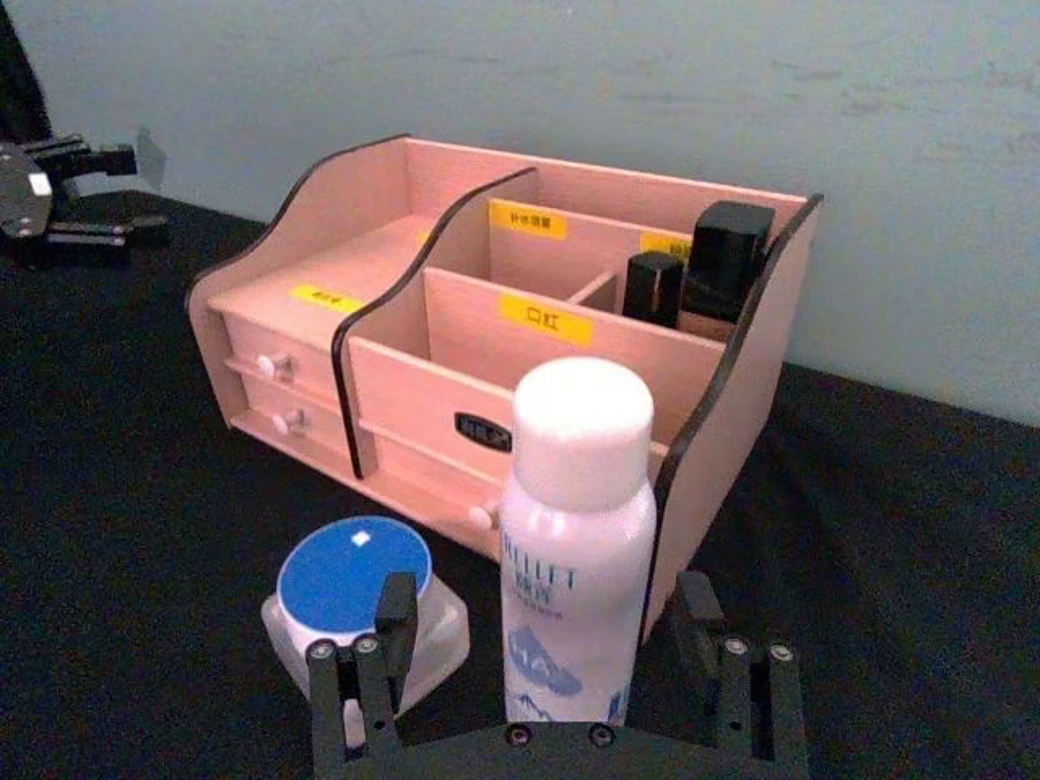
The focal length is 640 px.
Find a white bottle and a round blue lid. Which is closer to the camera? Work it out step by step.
White bottle: pixel (579, 512), depth ~ 16.0 cm
Round blue lid: pixel (330, 577), depth ~ 22.6 cm
Compare the depths: 16.0 < 22.6
Answer: white bottle
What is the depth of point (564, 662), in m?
0.19
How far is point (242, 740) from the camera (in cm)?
23.3
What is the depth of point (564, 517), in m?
0.16
